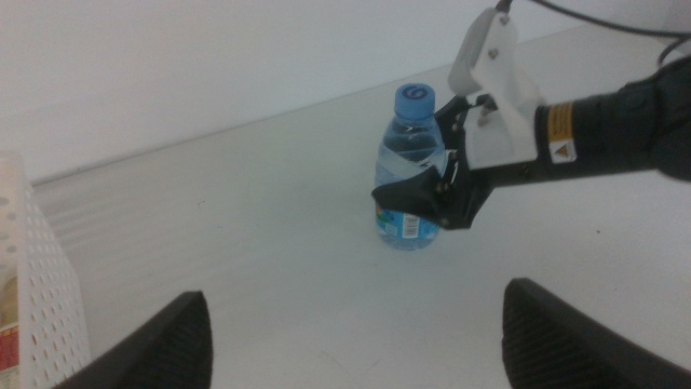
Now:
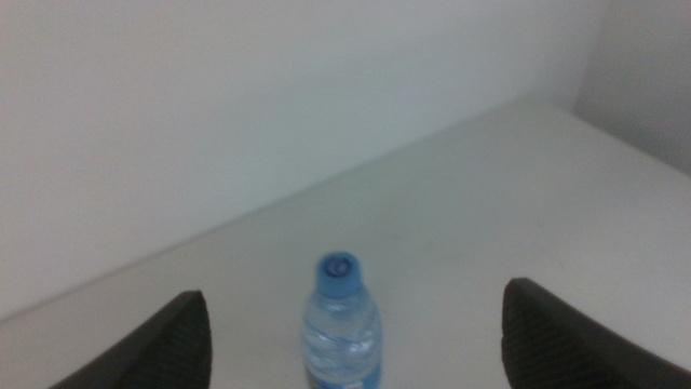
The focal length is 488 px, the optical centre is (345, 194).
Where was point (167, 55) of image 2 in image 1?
out of view
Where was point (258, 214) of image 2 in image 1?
[337, 100]
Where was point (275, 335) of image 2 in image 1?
[349, 188]
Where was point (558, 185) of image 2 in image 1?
hidden
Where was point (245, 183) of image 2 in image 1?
[330, 63]
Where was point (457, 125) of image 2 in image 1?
[531, 39]
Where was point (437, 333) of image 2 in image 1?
[495, 197]
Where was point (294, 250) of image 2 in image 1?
[367, 129]
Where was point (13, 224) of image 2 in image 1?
[141, 66]
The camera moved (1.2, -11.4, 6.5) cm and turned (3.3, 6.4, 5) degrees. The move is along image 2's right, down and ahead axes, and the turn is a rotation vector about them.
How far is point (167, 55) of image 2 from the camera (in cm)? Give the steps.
Same point in image 1: out of view, so can't triangulate
Depth ≈ 44.6 cm
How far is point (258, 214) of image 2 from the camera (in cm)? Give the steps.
Same point in image 1: (337, 100)
Lens distortion: small
Corrected for the turn = (337, 100) rotated by (-3.3, -6.4, -5) degrees = (276, 132)
Parallax in y = 132 − 214 = -82 px
Pixels from centre = 132 − 194 = -62 px
Depth = (focal length × move down − pixels from centre × move ahead) / parallax = (488 × (-11.4) − (-62) × 6.5) / (-82) = (-5563.2 − (-403)) / (-82) = -5160.2 / (-82) = 62.9 cm
